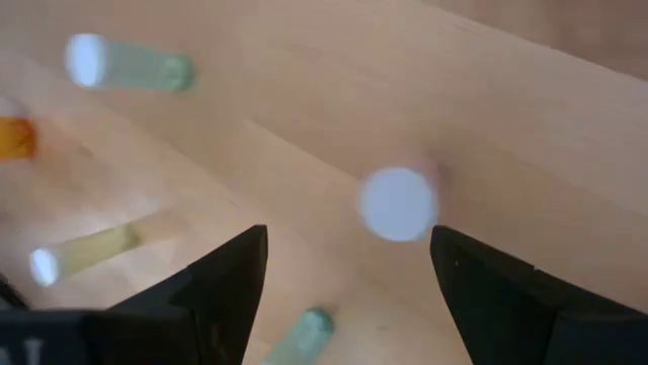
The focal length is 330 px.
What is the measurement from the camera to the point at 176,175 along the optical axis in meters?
0.24

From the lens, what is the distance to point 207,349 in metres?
0.07

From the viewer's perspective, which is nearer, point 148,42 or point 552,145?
point 552,145

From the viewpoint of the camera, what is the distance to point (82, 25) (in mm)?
253

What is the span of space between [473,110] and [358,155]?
6.1cm

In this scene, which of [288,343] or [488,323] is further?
[288,343]

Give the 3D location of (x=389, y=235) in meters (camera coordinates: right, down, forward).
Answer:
(0.023, 0.019, 0.119)

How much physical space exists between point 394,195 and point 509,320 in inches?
2.24

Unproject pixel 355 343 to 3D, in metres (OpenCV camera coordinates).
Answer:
(0.018, 0.099, 0.203)

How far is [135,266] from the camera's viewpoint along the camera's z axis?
0.926 ft

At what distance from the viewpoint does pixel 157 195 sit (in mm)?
253

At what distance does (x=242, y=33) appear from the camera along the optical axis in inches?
7.66

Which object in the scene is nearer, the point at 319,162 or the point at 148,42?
the point at 319,162

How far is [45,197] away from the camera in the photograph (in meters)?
0.32

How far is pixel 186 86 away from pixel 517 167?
204 mm

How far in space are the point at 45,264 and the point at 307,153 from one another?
0.629 ft

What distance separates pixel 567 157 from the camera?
140 millimetres
